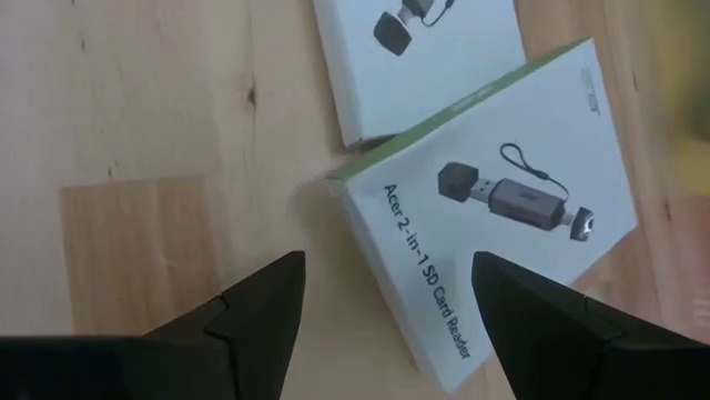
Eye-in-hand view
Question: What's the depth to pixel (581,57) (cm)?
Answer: 13.3 centimetres

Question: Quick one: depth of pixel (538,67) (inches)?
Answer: 5.0 inches

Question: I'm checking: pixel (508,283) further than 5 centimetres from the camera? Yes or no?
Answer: yes

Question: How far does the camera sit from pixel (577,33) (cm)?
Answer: 18.9 centimetres

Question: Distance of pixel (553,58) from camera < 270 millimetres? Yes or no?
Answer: yes

